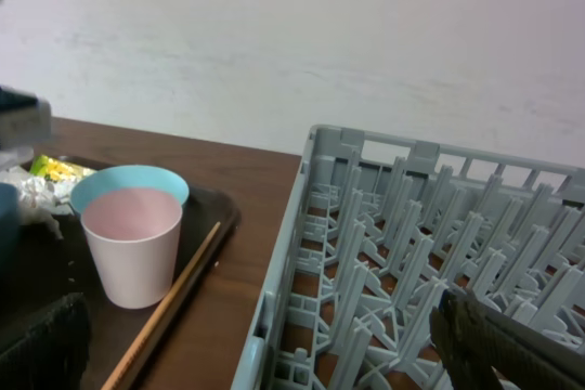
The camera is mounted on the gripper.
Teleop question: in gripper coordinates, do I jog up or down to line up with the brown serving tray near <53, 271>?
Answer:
The gripper should go down.
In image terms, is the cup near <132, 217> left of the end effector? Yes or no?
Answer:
Yes
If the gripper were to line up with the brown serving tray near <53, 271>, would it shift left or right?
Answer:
Left, I think.
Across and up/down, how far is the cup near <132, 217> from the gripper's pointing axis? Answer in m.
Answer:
You'd move 0.11 m to the left and 0.07 m down.
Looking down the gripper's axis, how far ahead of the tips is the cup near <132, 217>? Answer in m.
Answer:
About 0.19 m.
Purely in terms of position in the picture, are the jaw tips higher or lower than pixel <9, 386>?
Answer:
The jaw tips are higher in the picture.
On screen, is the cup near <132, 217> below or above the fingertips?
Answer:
In the photo, the cup near <132, 217> is above the fingertips.
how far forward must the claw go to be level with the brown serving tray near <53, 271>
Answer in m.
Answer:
Close to 0.19 m.
